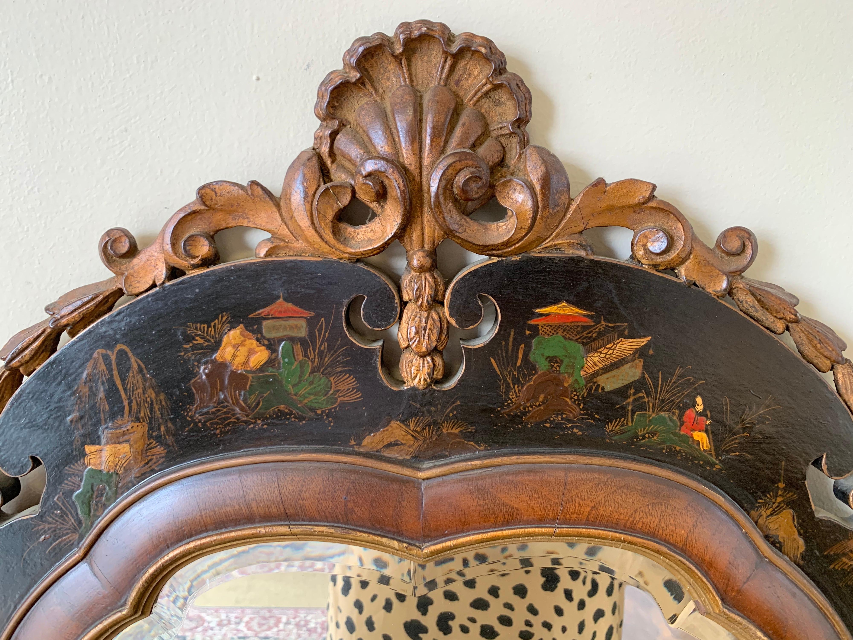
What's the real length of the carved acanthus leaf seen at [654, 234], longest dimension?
about 11 cm
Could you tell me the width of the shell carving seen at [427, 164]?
about 14 cm
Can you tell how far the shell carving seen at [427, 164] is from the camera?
about 42 cm
